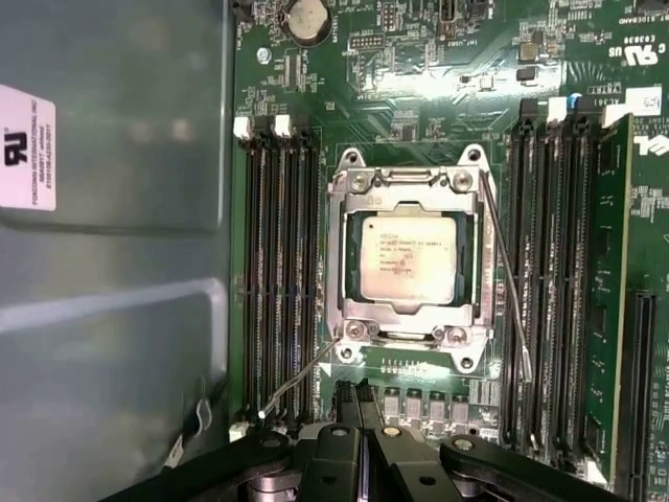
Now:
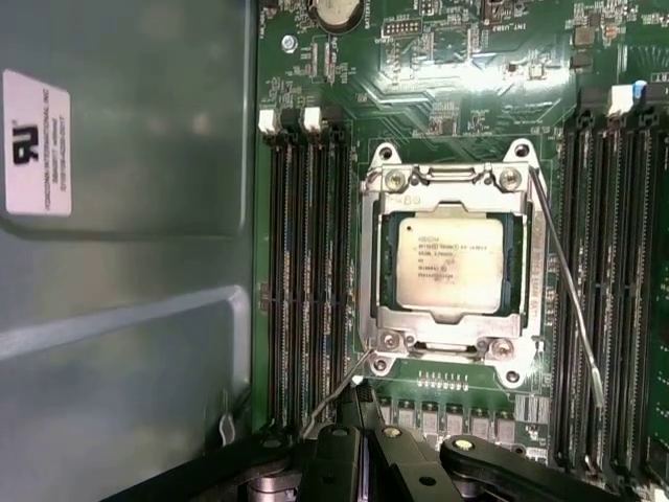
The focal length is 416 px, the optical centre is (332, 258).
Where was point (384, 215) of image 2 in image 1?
[349, 214]
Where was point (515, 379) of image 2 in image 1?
[469, 365]
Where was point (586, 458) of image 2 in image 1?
[532, 436]
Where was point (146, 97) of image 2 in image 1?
[126, 106]
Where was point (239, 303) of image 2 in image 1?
[217, 296]
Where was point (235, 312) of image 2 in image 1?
[213, 304]
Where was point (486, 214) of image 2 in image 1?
[441, 213]
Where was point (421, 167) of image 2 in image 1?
[383, 170]
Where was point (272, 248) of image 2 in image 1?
[247, 244]
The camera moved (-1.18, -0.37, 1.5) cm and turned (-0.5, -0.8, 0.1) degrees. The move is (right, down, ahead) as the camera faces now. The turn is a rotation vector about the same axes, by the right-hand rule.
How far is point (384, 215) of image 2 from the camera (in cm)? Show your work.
Same point in image 1: (349, 214)
Lens distortion: small
With the camera's turn undone = (349, 214) rotated by (0.5, 0.8, -0.1) degrees = (355, 210)
Disparity in x = 355 - 384 = -29 px
Pixels from centre = 355 - 332 = 23 px
Depth = (focal length * move right - pixels from centre * move ahead) / disparity = (416 * (-1.18) - 23 * 1.5) / (-29) = (-490.88 - 34.5) / (-29) = -525.38 / (-29) = 18.1 cm
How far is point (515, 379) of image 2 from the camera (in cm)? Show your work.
Same point in image 1: (469, 365)
Lens distortion: small
With the camera's turn undone = (469, 365) rotated by (0.5, 0.8, -0.1) degrees = (475, 361)
Disparity in x = 475 - 515 = -40 px
Pixels from centre = 475 - 332 = 143 px
Depth = (focal length * move right - pixels from centre * move ahead) / disparity = (416 * (-1.18) - 143 * 1.5) / (-40) = (-490.88 - 214.5) / (-40) = -705.38 / (-40) = 17.6 cm
